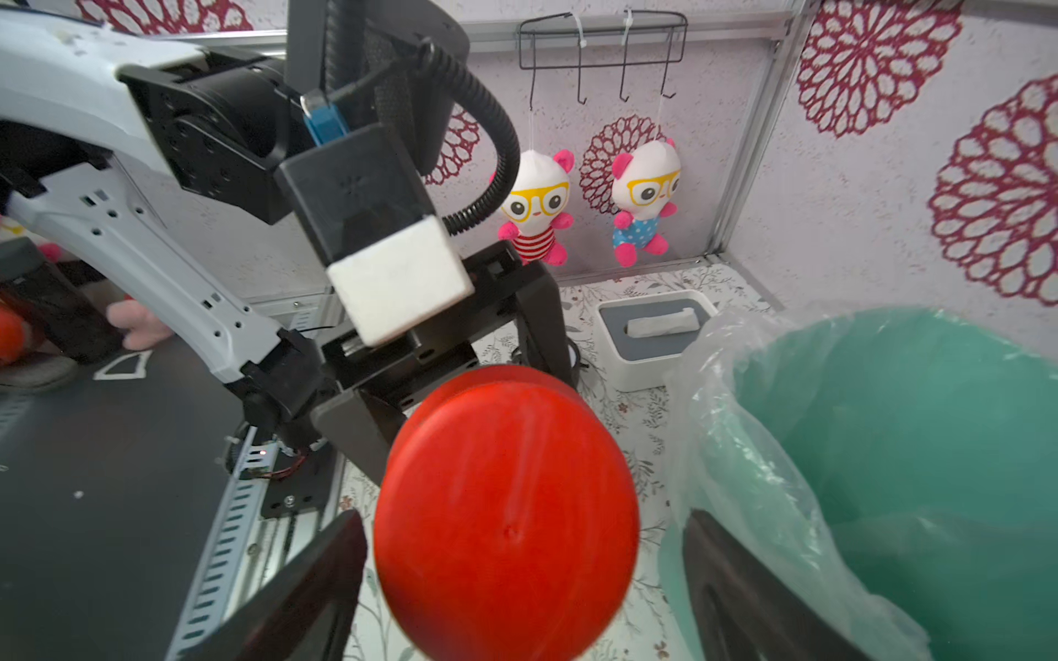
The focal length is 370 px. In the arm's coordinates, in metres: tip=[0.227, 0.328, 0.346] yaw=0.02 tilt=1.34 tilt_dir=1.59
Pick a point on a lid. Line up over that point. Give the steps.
Lid: pixel (508, 508)
Where the gripper would land: (527, 534)
Error right in the picture ≈ -0.004 m
Error up in the picture ≈ -0.003 m
Picture right, in the arm's axes = (cos(yaw), sin(yaw)) = (cos(0.02), sin(0.02)) = (1.000, 0.020)
Picture up, in the arm's axes = (-sin(yaw), cos(yaw)) = (-0.020, 1.000)
Move = error right · picture right + error up · picture up = -0.004 · (1.000, 0.020) + (-0.003) · (-0.020, 1.000) = (-0.004, -0.003) m
New position = tip + move = (0.227, 0.328) + (-0.004, -0.003) = (0.223, 0.325) m
Length of the move = √((-0.004)² + (-0.003)²) = 0.005 m
Already lined up (within 0.02 m)? 0.005 < 0.02, so yes
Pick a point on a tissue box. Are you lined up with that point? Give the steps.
Tissue box: pixel (637, 361)
Where the gripper would land: (527, 534)
Error right in the picture ≈ 0.145 m
Error up in the picture ≈ 0.313 m
Picture right, in the arm's axes = (cos(yaw), sin(yaw)) = (cos(0.02), sin(0.02)) = (1.000, 0.020)
Picture up, in the arm's axes = (-sin(yaw), cos(yaw)) = (-0.020, 1.000)
Move = error right · picture right + error up · picture up = 0.145 · (1.000, 0.020) + 0.313 · (-0.020, 1.000) = (0.139, 0.316) m
New position = tip + move = (0.227, 0.328) + (0.139, 0.316) = (0.366, 0.644) m
Length of the move = √(0.139² + 0.316²) = 0.345 m
Lined up (within 0.02 m)? 0.345 ≥ 0.02, so no
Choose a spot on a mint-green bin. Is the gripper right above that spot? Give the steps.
Mint-green bin: pixel (865, 434)
Where the gripper would land: (527, 534)
Error right in the picture ≈ 0.280 m
Error up in the picture ≈ 0.142 m
Picture right, in the arm's axes = (cos(yaw), sin(yaw)) = (cos(0.02), sin(0.02)) = (1.000, 0.020)
Picture up, in the arm's axes = (-sin(yaw), cos(yaw)) = (-0.020, 1.000)
Move = error right · picture right + error up · picture up = 0.280 · (1.000, 0.020) + 0.142 · (-0.020, 1.000) = (0.277, 0.148) m
New position = tip + move = (0.227, 0.328) + (0.277, 0.148) = (0.504, 0.476) m
Length of the move = √(0.277² + 0.148²) = 0.314 m
Lined up (within 0.02 m)? 0.314 ≥ 0.02, so no
